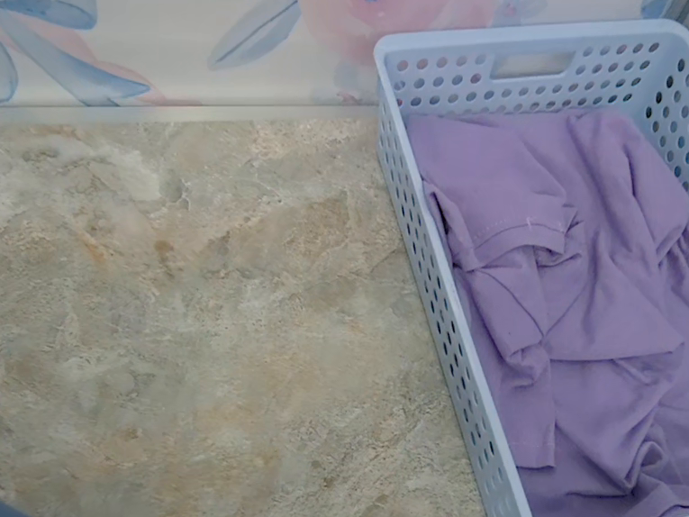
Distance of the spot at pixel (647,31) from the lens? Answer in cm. Around 47.2 cm.
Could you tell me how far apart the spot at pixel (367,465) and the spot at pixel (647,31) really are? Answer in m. Around 0.374 m.
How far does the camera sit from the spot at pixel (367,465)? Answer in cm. Around 37.0 cm.
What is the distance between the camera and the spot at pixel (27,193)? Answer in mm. Around 463 mm.
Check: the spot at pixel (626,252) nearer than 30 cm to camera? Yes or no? No.
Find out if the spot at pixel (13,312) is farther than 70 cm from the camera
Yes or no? No.
